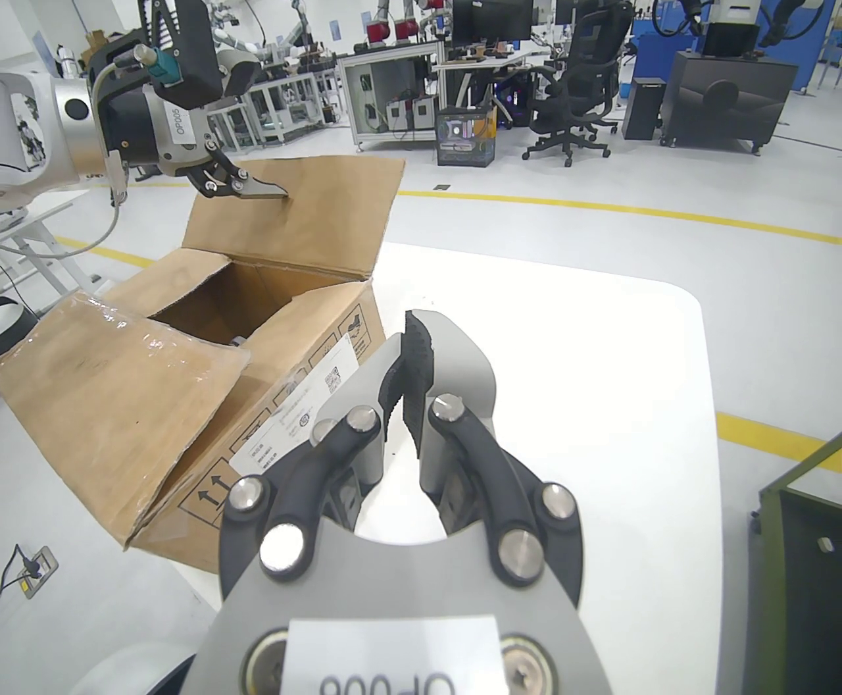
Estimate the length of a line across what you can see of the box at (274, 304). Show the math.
Real size ≈ 31.1 cm
Edge pixels: (76, 495), (397, 188)
Size in pixels = √((397 − 76)² + (495 − 188)²) = 444 px
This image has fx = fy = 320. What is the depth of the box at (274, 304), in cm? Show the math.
Depth = focal length × real size ÷ size in pixels = 320 × 31.1 ÷ 444 = 22.4 cm
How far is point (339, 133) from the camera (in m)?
4.493
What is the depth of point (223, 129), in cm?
441.4
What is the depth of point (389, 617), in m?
0.053
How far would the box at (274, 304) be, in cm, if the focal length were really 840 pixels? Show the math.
Depth = focal length × real size ÷ size in pixels = 840 × 31.1 ÷ 444 = 58.8 cm
